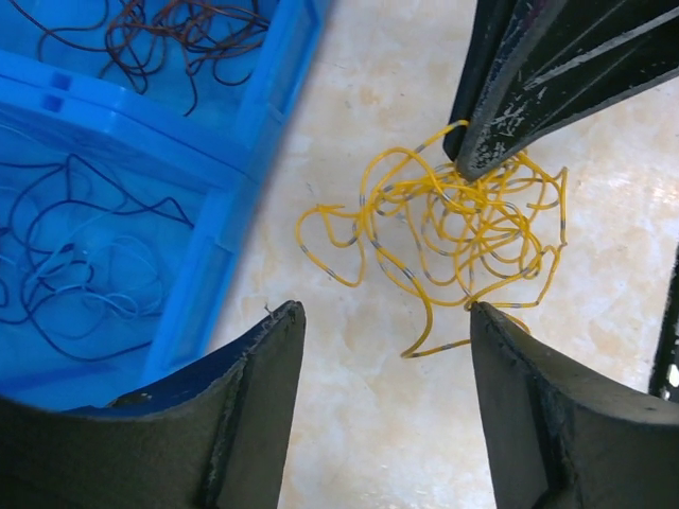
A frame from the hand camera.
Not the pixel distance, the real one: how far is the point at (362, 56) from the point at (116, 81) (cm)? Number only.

17.6

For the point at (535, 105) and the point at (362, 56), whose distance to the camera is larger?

point at (362, 56)

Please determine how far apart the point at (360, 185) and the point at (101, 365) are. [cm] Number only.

19.8

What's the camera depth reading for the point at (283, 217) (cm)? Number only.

30.5

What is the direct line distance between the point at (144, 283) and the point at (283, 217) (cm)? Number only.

10.1

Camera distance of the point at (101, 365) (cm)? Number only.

30.1

